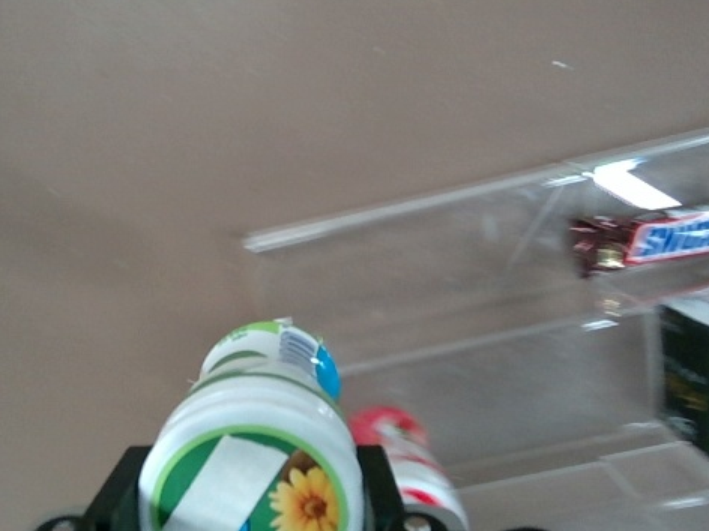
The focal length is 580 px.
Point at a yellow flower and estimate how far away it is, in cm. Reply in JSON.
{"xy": [305, 500], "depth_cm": 13.5}
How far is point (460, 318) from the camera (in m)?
0.429
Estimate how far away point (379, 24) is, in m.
0.391
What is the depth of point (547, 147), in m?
0.404
